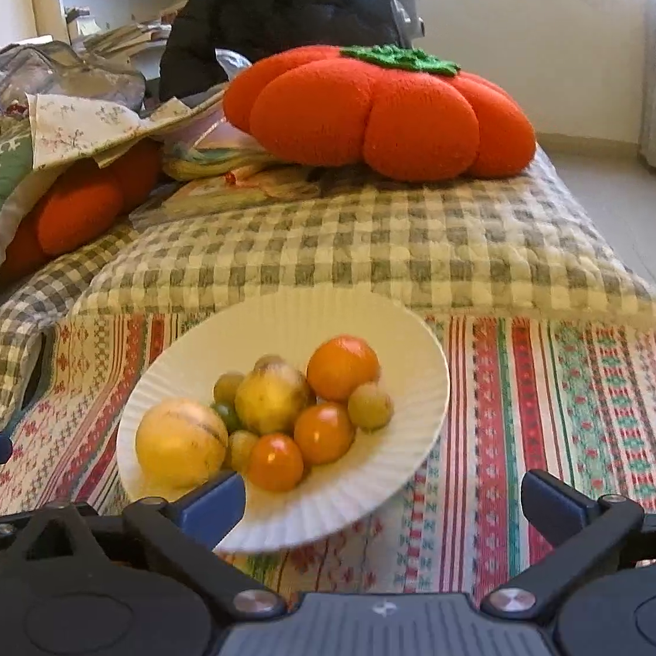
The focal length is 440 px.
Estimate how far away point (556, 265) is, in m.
0.318
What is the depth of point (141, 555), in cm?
7.5
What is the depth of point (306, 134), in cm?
36.8
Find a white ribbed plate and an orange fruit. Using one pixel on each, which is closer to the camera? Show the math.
White ribbed plate: pixel (290, 322), depth ≈ 32.5 cm
Orange fruit: pixel (345, 361), depth ≈ 25.6 cm
Comparison: 25.6 < 32.5
Answer: orange fruit
